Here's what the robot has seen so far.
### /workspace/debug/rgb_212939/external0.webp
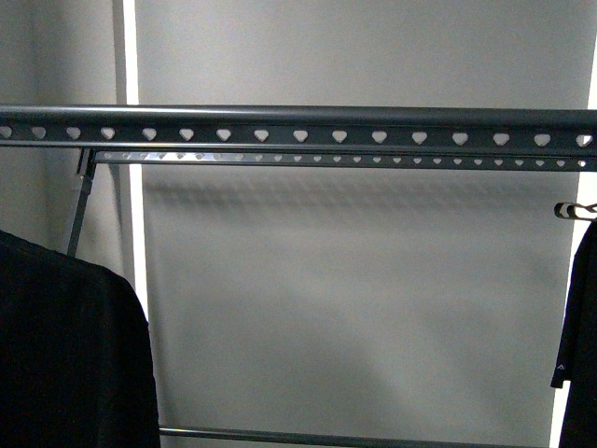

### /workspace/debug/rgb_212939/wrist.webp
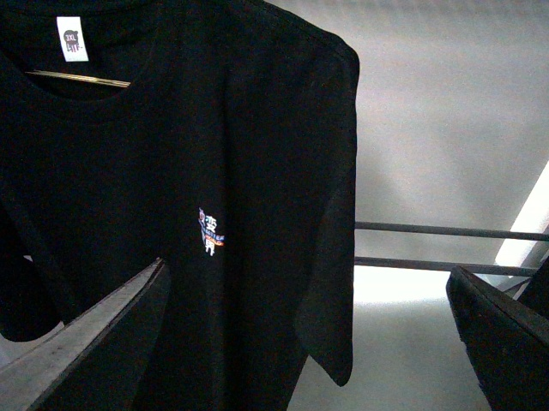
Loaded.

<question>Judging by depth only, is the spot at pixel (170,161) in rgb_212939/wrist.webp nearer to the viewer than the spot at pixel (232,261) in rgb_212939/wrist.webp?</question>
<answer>Yes.</answer>
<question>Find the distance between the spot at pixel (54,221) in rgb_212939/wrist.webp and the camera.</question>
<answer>The camera is 35.4 centimetres from the spot at pixel (54,221) in rgb_212939/wrist.webp.</answer>
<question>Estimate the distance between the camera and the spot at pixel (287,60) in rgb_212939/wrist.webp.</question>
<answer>About 23.3 centimetres from the camera.</answer>
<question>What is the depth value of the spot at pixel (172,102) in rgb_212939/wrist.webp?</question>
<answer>26.0 centimetres from the camera.</answer>
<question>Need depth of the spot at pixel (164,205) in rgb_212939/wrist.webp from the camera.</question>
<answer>Estimated at 32.4 centimetres.</answer>
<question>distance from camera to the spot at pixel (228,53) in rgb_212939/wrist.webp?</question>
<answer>It's roughly 23.8 centimetres from the lens.</answer>
